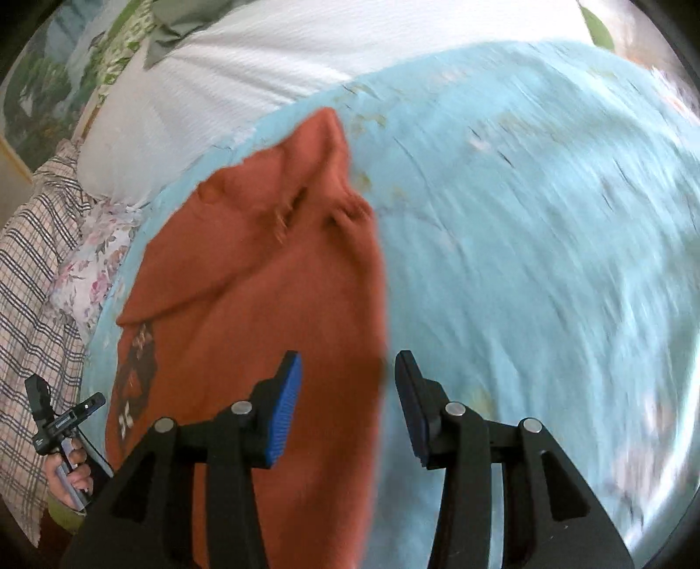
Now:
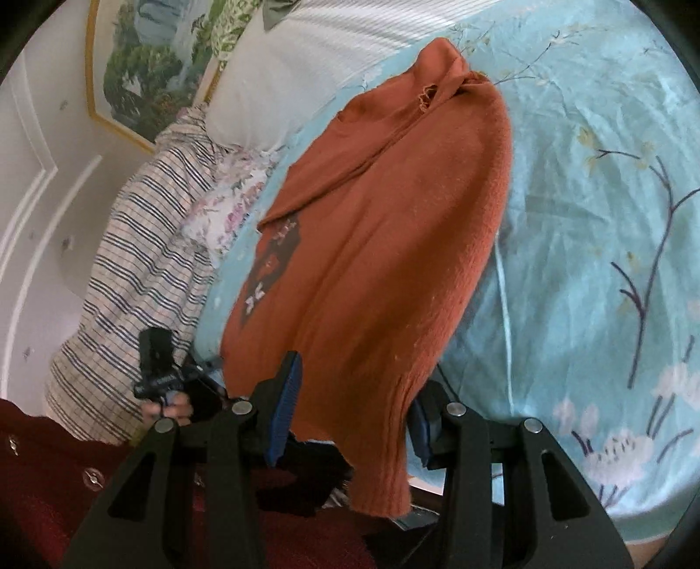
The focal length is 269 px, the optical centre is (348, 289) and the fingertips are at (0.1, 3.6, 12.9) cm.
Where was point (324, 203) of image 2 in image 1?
[179, 325]
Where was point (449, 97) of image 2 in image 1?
[316, 226]
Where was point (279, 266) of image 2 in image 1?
[141, 394]
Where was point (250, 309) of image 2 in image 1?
[123, 433]
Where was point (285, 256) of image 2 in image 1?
[145, 383]
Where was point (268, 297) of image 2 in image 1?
[138, 428]
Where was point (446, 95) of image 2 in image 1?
[314, 221]
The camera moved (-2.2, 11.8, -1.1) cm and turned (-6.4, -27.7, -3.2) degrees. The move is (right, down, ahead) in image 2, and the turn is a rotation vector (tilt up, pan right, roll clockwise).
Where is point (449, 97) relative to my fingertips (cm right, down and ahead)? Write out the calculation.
Same point in image 1: (316, 226)
Lens distortion: too large to triangulate
Estimated depth ≈ 19.7 cm
Right of the camera ≈ 9.7 cm
Down from the camera ≈ -18.5 cm
From the fingertips = (right, down, depth) - fingertips = (9.7, -18.5, 19.7) - (0.1, 3.6, 12.9) = (9.6, -22.1, 6.8) cm
Would the fingertips close on that exact spot? no
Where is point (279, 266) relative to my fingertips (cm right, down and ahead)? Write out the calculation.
Same point in image 1: (141, 394)
Lens distortion: too large to triangulate
Estimated depth ≈ 34.9 cm
Right of the camera = (x - centre x) · depth / focal length = (279 - 348) · 34.9 / 269 = -9.0 cm
Down from the camera = (y - centre y) · depth / focal length = (266 - 289) · 34.9 / 269 = -3.0 cm
From the fingertips = (right, down, depth) - fingertips = (-9.0, -3.0, 34.9) - (0.1, 3.6, 12.9) = (-9.1, -6.6, 22.0) cm
Would the fingertips close on that exact spot? no
